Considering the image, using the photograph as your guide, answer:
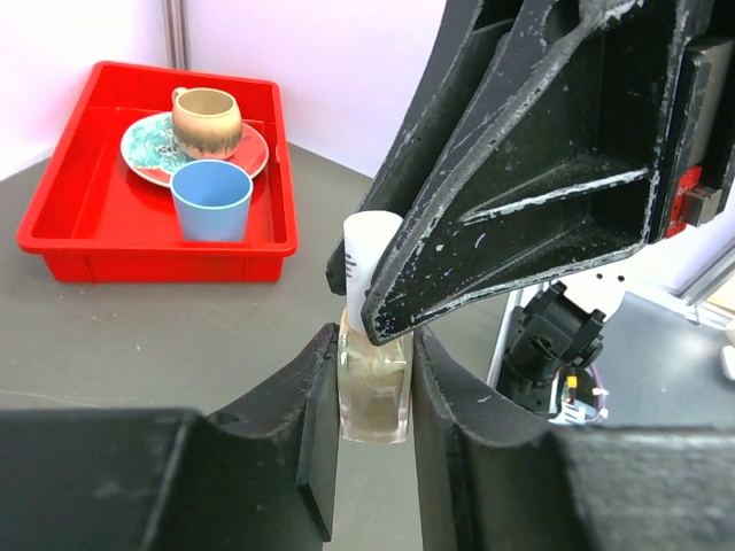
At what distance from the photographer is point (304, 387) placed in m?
0.092

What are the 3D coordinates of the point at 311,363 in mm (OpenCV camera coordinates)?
(-15, 21, 107)

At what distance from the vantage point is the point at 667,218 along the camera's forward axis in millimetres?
114

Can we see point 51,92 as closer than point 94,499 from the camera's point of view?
No

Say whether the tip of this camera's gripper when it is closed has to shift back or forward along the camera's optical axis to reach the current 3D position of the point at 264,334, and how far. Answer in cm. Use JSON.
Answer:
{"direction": "forward", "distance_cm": 38.9}

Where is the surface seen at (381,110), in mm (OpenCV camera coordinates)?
(14, -284, 769)

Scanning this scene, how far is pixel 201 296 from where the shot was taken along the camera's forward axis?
1.819 feet

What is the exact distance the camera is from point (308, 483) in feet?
0.254

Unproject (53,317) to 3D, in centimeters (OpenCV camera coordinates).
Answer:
(-35.5, 4.6, 49.2)

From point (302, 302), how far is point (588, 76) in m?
0.509

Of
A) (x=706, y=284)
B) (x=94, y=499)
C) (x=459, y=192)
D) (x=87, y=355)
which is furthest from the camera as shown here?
(x=706, y=284)

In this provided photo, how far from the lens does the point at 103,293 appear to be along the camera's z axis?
52.7 centimetres

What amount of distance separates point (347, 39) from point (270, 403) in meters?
0.756

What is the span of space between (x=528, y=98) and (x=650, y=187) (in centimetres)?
4.2

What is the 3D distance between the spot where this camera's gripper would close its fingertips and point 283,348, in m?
0.403

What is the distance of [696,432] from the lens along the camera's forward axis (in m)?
0.033

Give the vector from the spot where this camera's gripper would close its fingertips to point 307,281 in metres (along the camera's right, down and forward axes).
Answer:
(-0.091, -0.012, 0.460)

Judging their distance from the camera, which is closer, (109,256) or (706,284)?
(109,256)

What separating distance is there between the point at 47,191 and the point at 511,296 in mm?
619

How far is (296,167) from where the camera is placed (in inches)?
30.86

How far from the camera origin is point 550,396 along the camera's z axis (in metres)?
0.555

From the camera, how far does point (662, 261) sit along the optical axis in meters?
0.748

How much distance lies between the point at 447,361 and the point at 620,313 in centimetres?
70.0

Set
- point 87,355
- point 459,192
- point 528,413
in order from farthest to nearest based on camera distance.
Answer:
1. point 87,355
2. point 459,192
3. point 528,413

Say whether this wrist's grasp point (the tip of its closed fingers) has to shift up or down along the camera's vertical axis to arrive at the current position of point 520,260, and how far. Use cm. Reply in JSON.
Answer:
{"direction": "up", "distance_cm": 2.4}

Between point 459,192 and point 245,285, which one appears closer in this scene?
point 459,192

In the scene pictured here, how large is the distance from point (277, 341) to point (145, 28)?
0.632m
